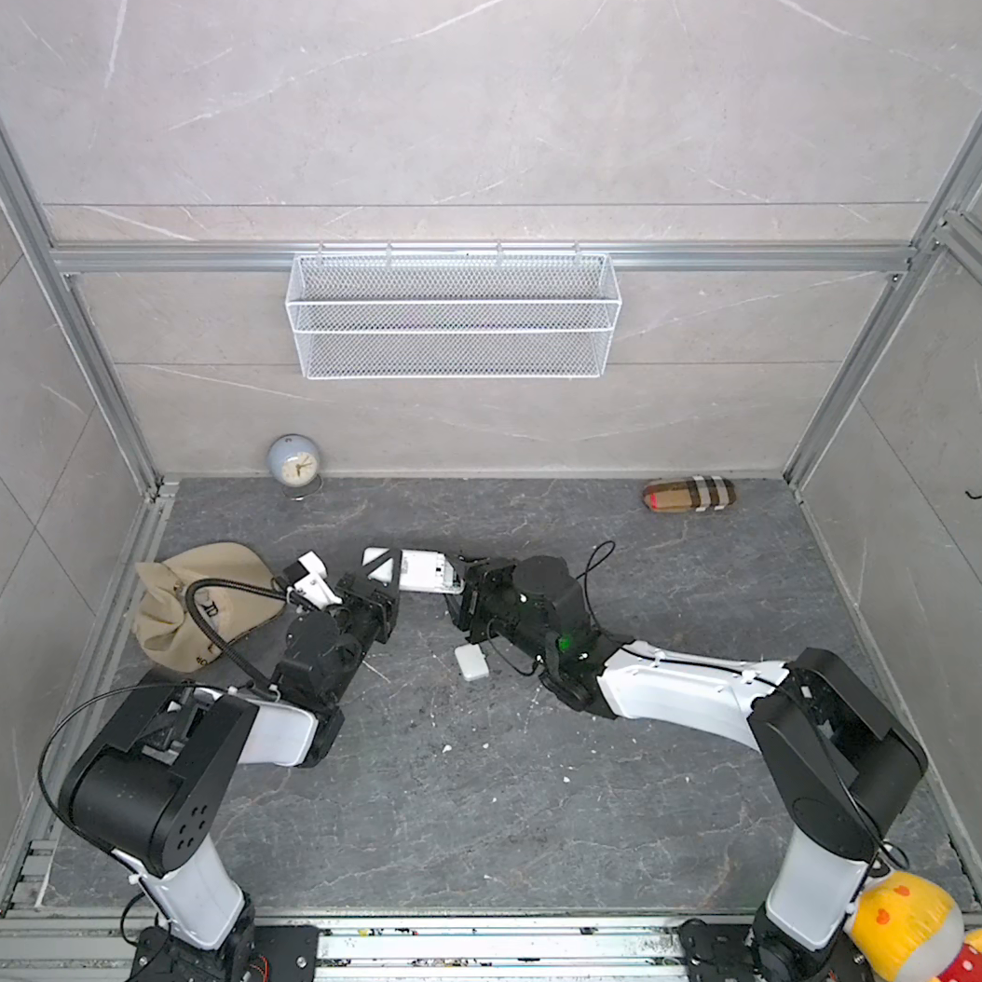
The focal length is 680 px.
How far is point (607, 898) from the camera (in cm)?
79.7
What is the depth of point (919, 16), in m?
0.75
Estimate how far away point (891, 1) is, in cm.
73.6
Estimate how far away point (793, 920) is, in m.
0.63
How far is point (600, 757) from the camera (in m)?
0.90
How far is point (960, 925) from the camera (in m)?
0.72
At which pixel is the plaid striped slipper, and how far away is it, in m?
(702, 494), 1.162 m
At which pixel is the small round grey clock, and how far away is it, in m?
(293, 458), 1.159 m
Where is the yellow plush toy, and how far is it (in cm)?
(910, 927), 70.9 cm
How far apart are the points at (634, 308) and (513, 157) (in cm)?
28.8
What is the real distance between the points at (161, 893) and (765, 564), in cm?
97.3
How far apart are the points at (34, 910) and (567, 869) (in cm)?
63.3
